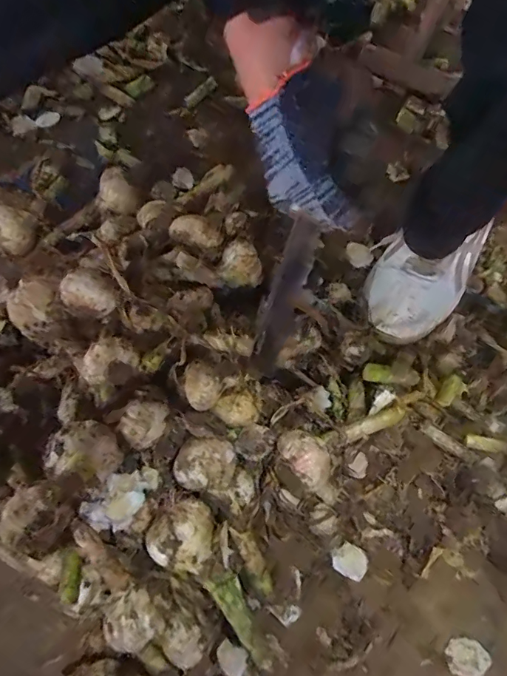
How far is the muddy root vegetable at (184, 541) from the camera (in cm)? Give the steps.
Edge pixels: (188, 498), (188, 572)
Real size ≈ 6.3 cm
Apparent size = 572 - 498 = 74 px
Focal length ≈ 430 px
Depth = focal length · real size / apparent size = 430 · 6.3 / 74 = 36.6 cm
